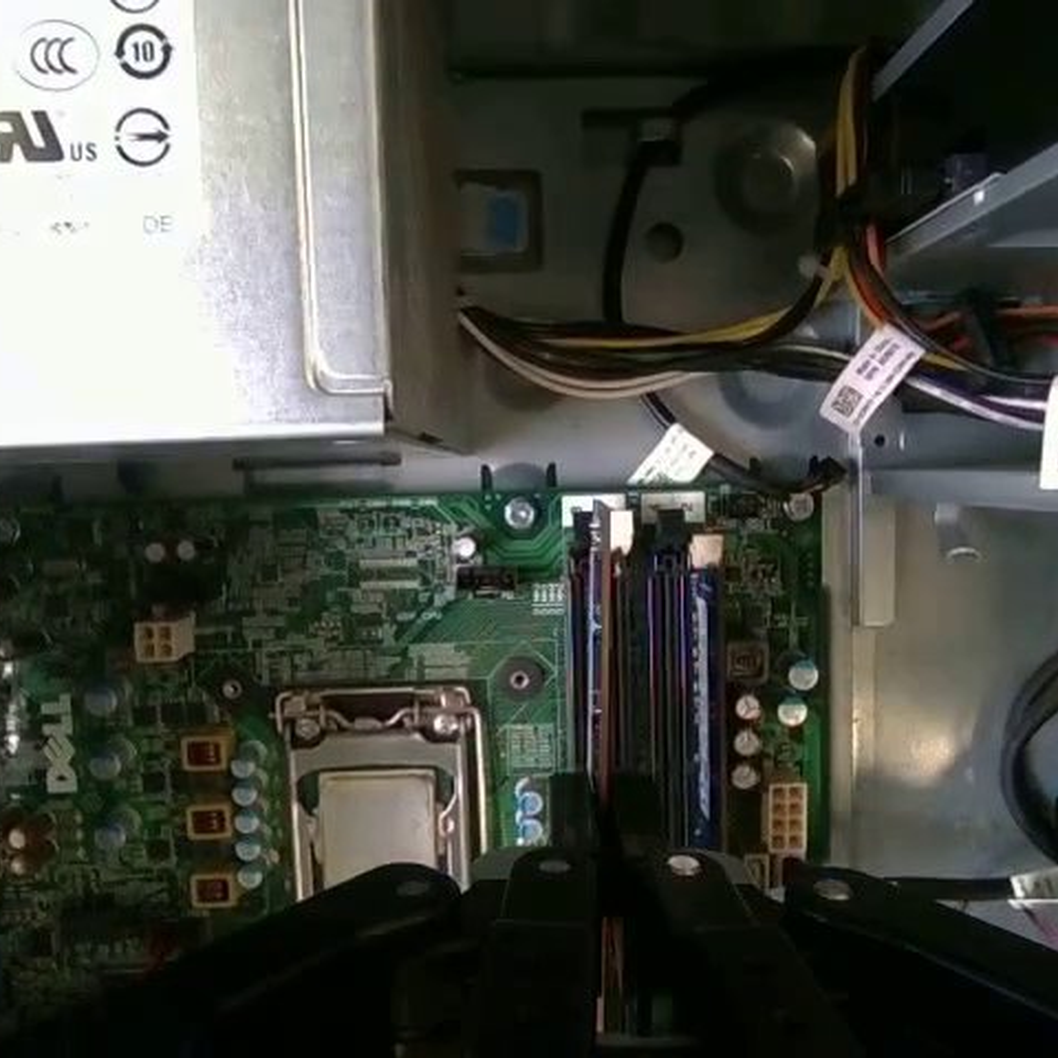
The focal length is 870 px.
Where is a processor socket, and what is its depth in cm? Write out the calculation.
Pixel: (386, 761)
Edges: (294, 795), (483, 777)
Span in the image = sqrt((483 - 294)^2 + (795 - 777)^2) = 190 px
Real span: about 4.9 cm
Depth = focal length * real span / span in the image = 870 * 4.9 / 190 = 22.4 cm
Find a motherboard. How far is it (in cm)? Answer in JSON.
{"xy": [166, 717], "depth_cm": 22.7}
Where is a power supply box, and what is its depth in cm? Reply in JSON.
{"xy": [126, 221], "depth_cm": 7.9}
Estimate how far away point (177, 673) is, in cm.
22.6
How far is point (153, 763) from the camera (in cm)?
22.8
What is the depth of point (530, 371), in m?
0.212
